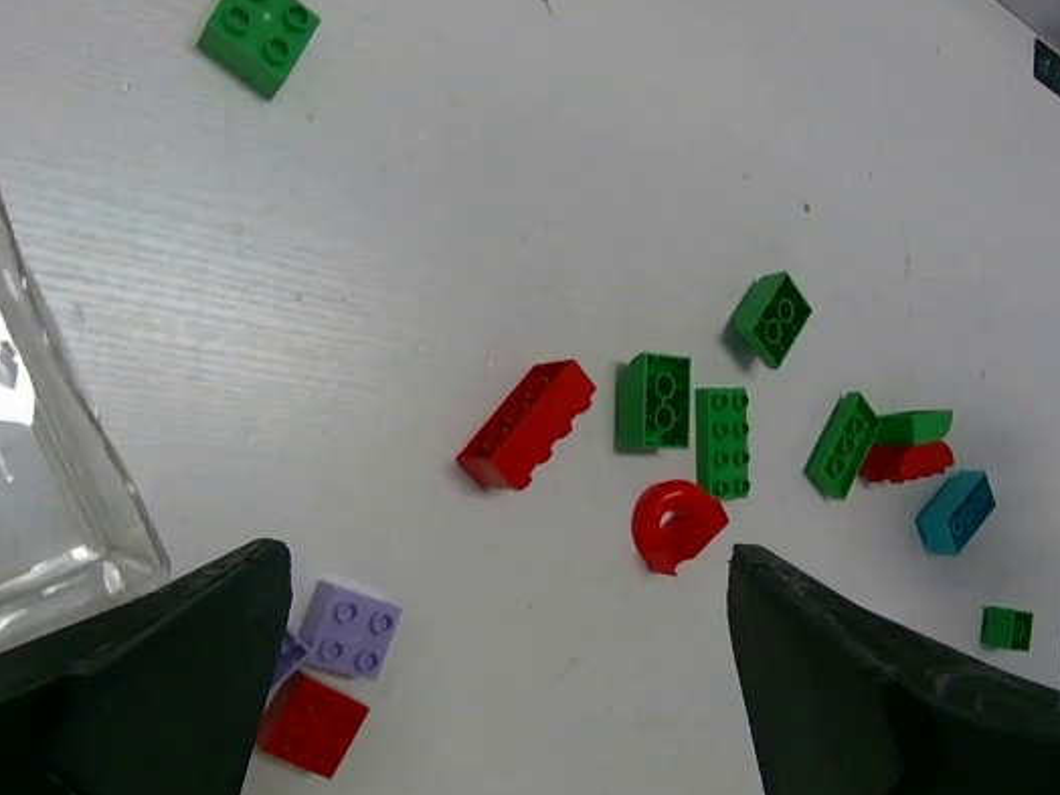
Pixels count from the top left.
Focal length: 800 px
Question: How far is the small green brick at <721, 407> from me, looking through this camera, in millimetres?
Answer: Roughly 436mm from the viewpoint.

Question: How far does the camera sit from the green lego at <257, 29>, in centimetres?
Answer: That's 29.1cm.

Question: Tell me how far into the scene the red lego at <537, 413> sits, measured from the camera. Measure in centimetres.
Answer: Approximately 34.8cm.

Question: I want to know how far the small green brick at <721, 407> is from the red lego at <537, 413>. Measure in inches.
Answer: It comes to 5.3in.

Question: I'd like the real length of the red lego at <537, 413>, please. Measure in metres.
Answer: 0.069m.

